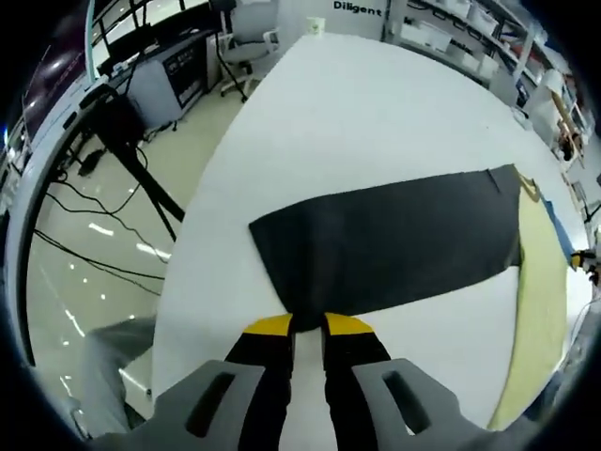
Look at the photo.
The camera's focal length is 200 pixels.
For the spot at x=383, y=359 and the spot at x=246, y=142, whose distance to the camera is larger? the spot at x=246, y=142
Is the white worktop seen at x=357, y=122 further back in the scene than the spot at x=327, y=305? True or false? true
What's the straight distance from the spot at x=192, y=280 over to the white worktop seen at x=357, y=122 in centimeters? 24.6 cm
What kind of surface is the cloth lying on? It is lying on a smooth white tabletop.
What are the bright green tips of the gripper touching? The gripper's tips are yellow and black, not green, and they are at the edge of the dark fabric.
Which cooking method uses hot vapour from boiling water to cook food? Steaming
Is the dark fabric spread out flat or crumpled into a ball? Spread out mostly flat
